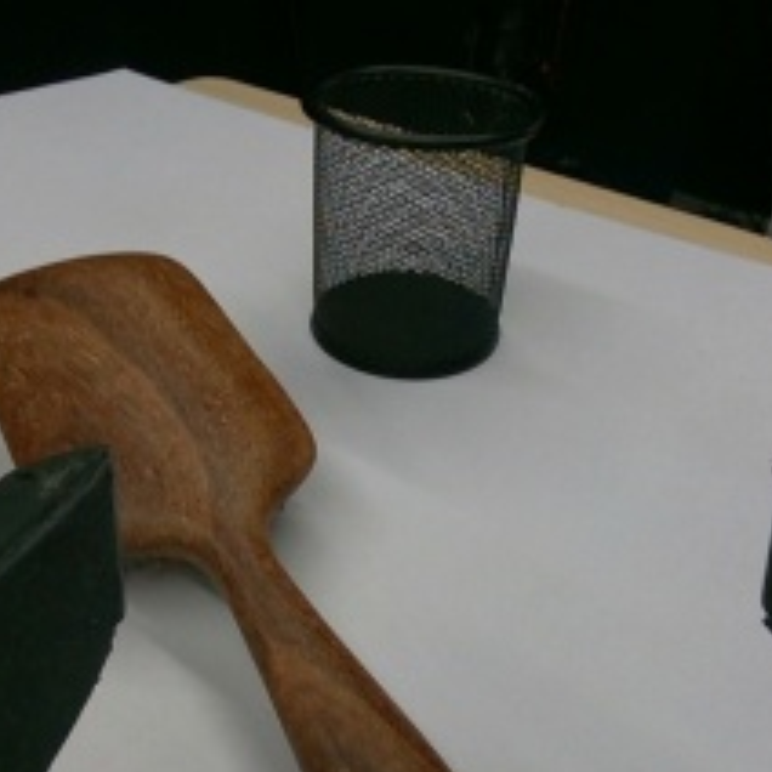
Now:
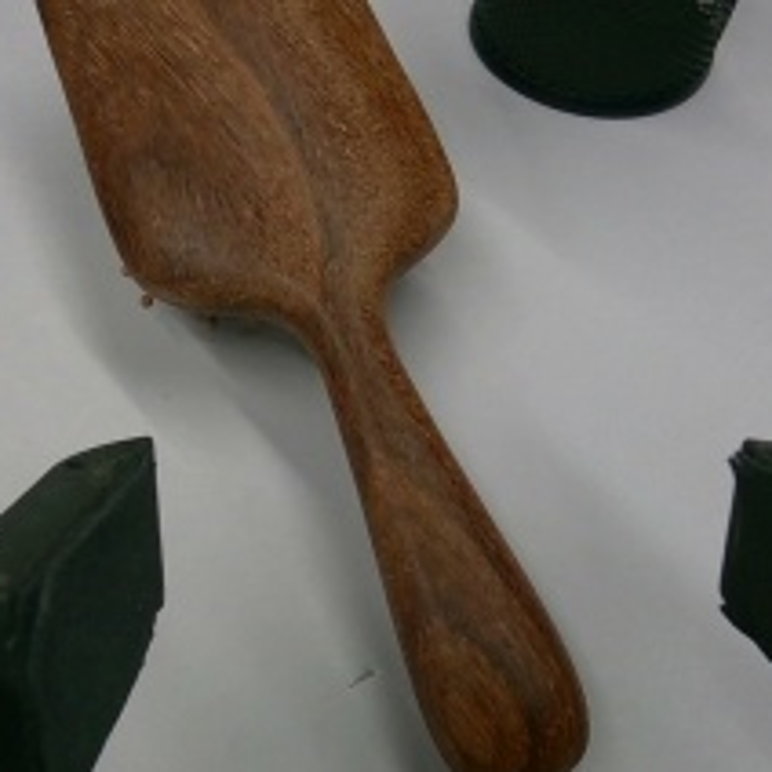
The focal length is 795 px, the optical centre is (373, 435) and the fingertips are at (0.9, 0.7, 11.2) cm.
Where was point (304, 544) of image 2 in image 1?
[220, 744]
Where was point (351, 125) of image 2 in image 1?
[224, 401]
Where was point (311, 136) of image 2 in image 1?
[193, 411]
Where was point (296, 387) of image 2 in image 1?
[202, 613]
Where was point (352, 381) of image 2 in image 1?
[246, 590]
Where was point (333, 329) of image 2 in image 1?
[226, 552]
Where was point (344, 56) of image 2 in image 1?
[213, 354]
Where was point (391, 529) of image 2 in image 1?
[294, 702]
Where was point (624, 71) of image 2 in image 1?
[435, 342]
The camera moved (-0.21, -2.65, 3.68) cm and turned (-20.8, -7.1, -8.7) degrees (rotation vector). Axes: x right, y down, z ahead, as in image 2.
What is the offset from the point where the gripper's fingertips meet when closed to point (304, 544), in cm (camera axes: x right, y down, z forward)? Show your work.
In image 1: (220, 744)
Lens distortion: small
Without the rotation = (220, 744) rotated by (20.8, 7.1, 8.7) degrees = (307, 422)
Parallax in y = 422 − 544 = -122 px
Pixels from centre = 422 − 435 = -13 px
Depth = (focal length × move down − pixels from centre × move ahead) ÷ parallax = (795 × (-2.65) − (-13) × 3.68) ÷ (-122) = (-2106.75 − (-47.84)) ÷ (-122) = -2058.91 ÷ (-122) = 16.9 cm
Right of the camera = (x − centre x) × depth ÷ focal length = (304 − 373) × 16.9 ÷ 795 = -1.5 cm
Down from the camera = (y − centre y) × depth ÷ focal length = (544 − 435) × 16.9 ÷ 795 = 2.3 cm
From the fingertips = (right, down, depth) − fingertips = (-1.5, 2.3, 16.9) − (0.9, 0.7, 11.2) = (-2.4, 1.6, 5.7) cm
Between the fingers? no
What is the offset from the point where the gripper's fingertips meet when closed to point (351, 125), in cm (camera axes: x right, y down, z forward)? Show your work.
In image 1: (224, 401)
Lens distortion: small
Without the rotation = (224, 401) rotated by (20.8, 7.1, 8.7) degrees = (347, 80)
Parallax in y = 80 − 125 = -45 px
Pixels from centre = 80 − 435 = -355 px
Depth = (focal length × move down − pixels from centre × move ahead) ÷ parallax = (795 × (-2.65) − (-355) × 3.68) ÷ (-45) = (-2106.75 − (-1306.4)) ÷ (-45) = -800.35 ÷ (-45) = 17.8 cm
Right of the camera = (x − centre x) × depth ÷ focal length = (351 − 373) × 17.8 ÷ 795 = -0.5 cm
Down from the camera = (y − centre y) × depth ÷ focal length = (125 − 435) × 17.8 ÷ 795 = -6.9 cm
From the fingertips = (right, down, depth) − fingertips = (-0.5, -6.9, 17.8) − (0.9, 0.7, 11.2) = (-1.4, -7.6, 6.6) cm
Between the fingers? no
